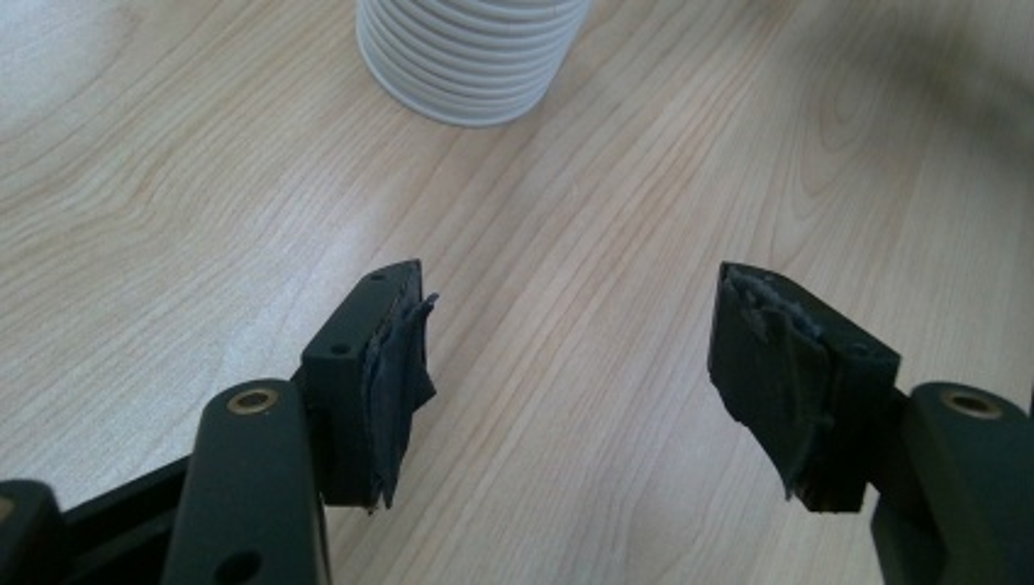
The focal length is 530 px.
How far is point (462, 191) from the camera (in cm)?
17.4
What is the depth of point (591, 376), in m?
0.166
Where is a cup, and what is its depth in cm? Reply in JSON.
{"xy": [464, 54], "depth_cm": 15.3}
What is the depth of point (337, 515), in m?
0.134
